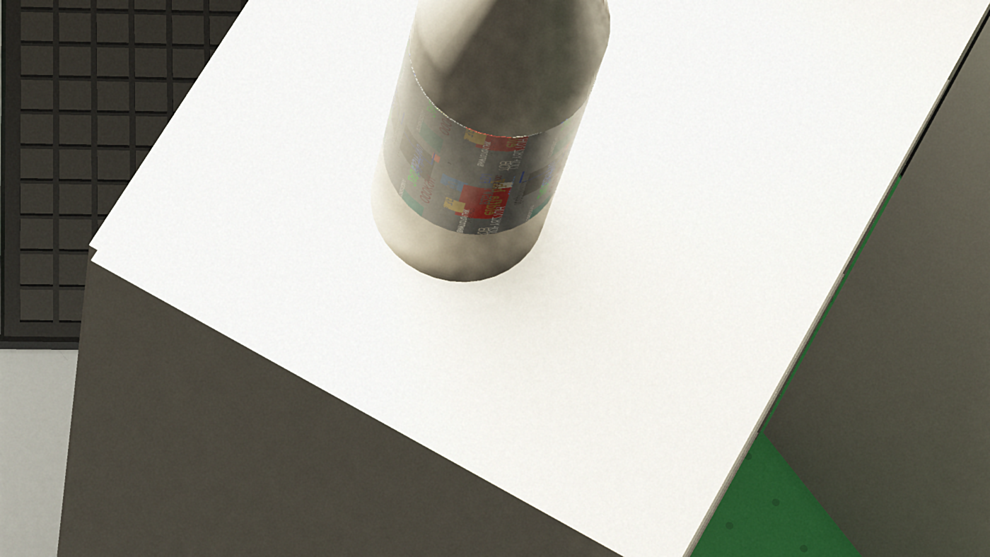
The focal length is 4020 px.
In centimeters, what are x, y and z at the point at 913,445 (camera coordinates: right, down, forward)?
(19.4, 7.8, 186.7)

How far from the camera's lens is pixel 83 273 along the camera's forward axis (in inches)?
77.84

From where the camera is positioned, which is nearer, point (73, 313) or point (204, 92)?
point (204, 92)

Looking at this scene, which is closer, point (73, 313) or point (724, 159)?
point (724, 159)

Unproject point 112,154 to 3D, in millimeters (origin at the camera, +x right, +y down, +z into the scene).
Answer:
(-190, -62, 2004)

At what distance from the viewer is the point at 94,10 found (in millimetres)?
2038

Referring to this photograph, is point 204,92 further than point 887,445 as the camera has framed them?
No

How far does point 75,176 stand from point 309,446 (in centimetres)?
64.7

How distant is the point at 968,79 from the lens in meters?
1.631

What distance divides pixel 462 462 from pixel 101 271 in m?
0.137

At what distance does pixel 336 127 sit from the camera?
4.483 feet

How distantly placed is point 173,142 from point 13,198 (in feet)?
2.127

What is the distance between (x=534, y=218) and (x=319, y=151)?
8.6 cm

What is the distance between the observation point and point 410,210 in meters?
1.316

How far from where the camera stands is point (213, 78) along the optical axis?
4.487 feet

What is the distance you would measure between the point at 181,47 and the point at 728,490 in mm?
355

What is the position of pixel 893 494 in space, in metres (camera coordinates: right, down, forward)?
(0.190, 0.103, 1.916)

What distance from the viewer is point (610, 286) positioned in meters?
1.357

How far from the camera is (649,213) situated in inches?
53.91

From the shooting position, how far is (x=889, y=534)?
1.946 meters

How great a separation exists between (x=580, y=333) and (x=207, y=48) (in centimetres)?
72.4
